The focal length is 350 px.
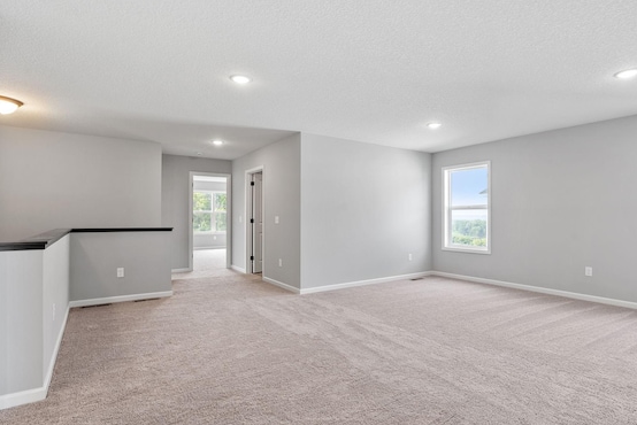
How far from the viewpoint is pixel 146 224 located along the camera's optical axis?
19.4 ft

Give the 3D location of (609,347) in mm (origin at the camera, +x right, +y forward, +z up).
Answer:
(2565, 3029, -1189)

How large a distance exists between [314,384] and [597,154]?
4764 millimetres

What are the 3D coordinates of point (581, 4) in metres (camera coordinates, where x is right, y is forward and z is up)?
(1.54, 2.05, 1.22)

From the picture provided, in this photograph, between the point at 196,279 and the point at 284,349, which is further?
the point at 196,279

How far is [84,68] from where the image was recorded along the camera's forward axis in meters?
3.05

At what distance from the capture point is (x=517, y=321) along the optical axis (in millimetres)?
3813

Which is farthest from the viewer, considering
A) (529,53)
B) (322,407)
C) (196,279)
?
(196,279)

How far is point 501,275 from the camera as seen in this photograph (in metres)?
5.71

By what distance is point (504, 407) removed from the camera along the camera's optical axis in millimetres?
2092

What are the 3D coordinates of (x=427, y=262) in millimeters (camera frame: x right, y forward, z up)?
(2133, 6855, -982)

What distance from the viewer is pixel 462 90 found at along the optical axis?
3490 millimetres

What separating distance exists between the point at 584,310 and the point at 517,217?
1722 mm

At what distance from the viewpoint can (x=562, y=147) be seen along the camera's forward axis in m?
4.97

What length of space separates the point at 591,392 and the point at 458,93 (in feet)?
9.08

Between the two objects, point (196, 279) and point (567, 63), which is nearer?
point (567, 63)

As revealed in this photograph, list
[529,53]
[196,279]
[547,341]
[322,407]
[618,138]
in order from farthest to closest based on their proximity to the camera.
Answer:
[196,279] > [618,138] > [547,341] > [529,53] > [322,407]

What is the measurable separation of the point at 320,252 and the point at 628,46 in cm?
407

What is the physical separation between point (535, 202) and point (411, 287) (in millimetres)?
2290

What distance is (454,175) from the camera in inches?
264

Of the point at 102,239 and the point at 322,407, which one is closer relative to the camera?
the point at 322,407

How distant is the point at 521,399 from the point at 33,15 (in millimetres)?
3906

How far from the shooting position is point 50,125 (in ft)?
16.2
